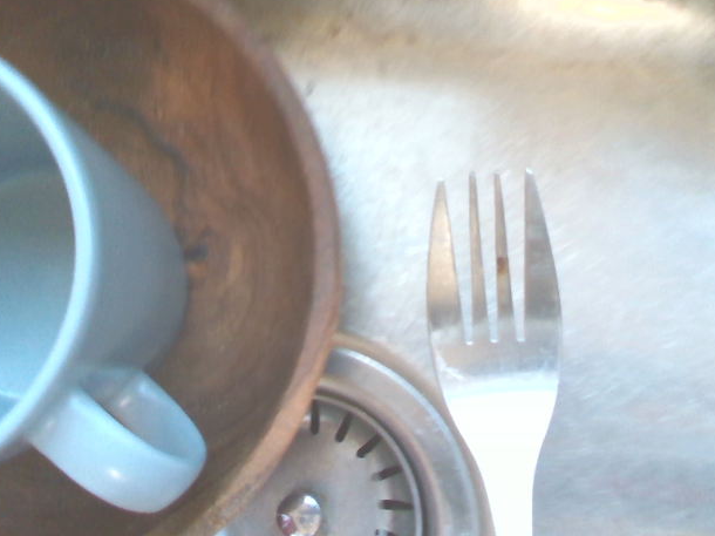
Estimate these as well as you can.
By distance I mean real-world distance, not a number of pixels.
The distance separating the spot at pixel (x=427, y=150) and the spot at pixel (x=599, y=262) is roughly 2.6 inches.
From the viewpoint of this photo, the spot at pixel (x=649, y=202) is 9.1 inches away.
Along the camera's viewing axis, the spot at pixel (x=427, y=150) is 9.4 inches out.
The real-world distance between the spot at pixel (x=649, y=202) and the spot at pixel (x=648, y=300) is approximately 1.3 inches.
